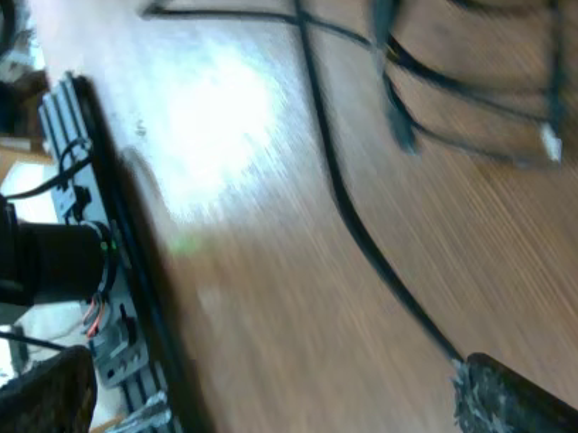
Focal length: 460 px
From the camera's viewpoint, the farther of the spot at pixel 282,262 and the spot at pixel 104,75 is the spot at pixel 104,75.
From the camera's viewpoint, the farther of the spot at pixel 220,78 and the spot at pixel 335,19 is the spot at pixel 220,78.
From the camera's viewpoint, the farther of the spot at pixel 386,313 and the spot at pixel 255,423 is the spot at pixel 255,423.
